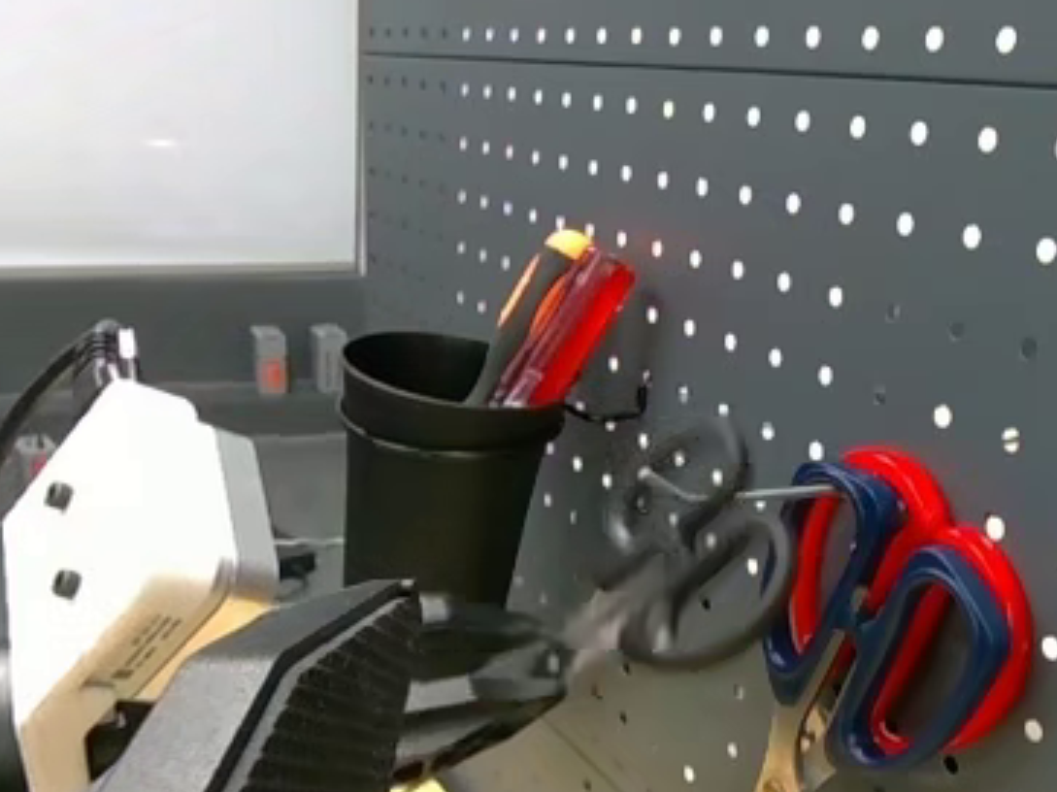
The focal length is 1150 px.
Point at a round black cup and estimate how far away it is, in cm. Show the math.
Pixel: (444, 473)
Endpoints: (348, 452), (535, 479)
Size in pixels = √((535 − 348)² + (479 − 452)²) = 189 px
Real size ≈ 6.8 cm
Distance = focal length × real size ÷ size in pixels = 1150 × 6.8 ÷ 189 = 41.4 cm
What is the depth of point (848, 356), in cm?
32.1
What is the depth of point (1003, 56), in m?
0.27
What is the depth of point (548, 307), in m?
0.42
